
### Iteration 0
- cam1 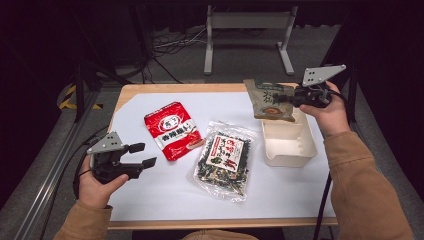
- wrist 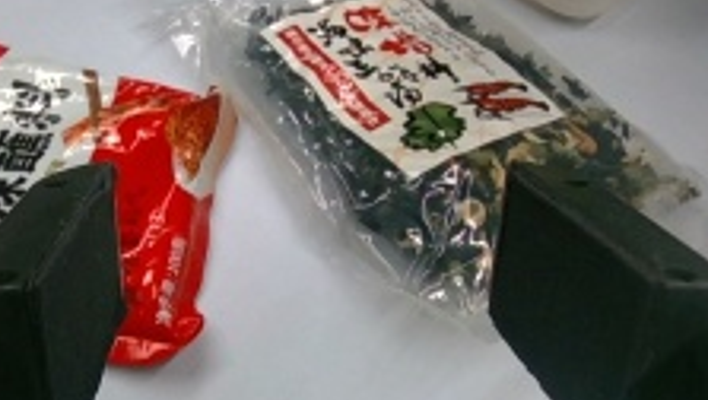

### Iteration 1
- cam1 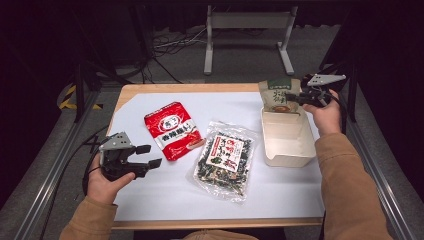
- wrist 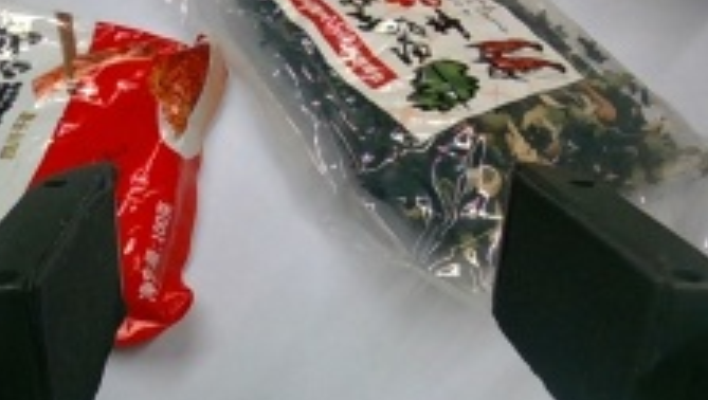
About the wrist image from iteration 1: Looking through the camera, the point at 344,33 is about 303 mm away.
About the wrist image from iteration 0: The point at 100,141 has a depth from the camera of 293 mm.
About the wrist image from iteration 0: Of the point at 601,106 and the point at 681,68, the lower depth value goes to the point at 601,106.
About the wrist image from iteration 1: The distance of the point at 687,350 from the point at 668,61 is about 337 mm.
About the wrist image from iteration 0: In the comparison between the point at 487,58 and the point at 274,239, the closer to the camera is the point at 274,239.
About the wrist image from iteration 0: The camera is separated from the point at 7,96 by 300 mm.
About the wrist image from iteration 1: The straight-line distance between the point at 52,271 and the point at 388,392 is 170 mm.
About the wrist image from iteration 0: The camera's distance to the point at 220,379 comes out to 245 mm.
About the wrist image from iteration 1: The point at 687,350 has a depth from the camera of 82 mm.
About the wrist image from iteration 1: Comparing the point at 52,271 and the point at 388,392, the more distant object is the point at 388,392.
